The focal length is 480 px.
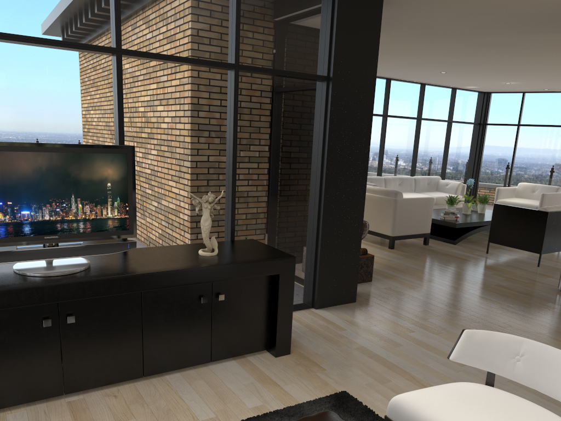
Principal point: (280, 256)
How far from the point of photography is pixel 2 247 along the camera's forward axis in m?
2.73

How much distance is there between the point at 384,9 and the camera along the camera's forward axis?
14.8 ft

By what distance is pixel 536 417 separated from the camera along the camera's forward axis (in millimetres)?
2047

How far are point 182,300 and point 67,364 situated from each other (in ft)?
2.47

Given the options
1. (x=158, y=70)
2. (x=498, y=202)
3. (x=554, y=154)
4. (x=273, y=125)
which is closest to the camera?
(x=158, y=70)

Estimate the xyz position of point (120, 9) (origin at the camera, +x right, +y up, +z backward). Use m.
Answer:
(-1.03, 1.60, -3.13)

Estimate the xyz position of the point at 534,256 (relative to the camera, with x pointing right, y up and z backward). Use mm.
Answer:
(3755, 9, -7152)

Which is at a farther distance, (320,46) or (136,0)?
(320,46)

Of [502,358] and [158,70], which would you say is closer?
[502,358]

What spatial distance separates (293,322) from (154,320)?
148cm

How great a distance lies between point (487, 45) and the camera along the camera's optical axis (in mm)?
5925

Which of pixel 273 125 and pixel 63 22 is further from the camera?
pixel 273 125

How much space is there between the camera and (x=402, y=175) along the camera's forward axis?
33.9 feet

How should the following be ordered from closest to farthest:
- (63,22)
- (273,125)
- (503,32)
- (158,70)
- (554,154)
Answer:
(63,22) → (158,70) → (273,125) → (503,32) → (554,154)

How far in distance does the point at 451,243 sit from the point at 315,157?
430cm

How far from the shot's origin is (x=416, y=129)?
10244 millimetres

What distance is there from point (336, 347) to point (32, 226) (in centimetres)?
224

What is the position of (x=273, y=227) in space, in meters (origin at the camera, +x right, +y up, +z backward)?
(-0.06, 0.25, -4.15)

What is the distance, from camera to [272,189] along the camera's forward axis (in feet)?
13.3

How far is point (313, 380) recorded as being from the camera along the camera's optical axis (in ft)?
10.4

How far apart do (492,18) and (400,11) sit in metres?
0.90

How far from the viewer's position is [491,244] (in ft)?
25.8

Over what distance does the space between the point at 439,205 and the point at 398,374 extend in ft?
23.4
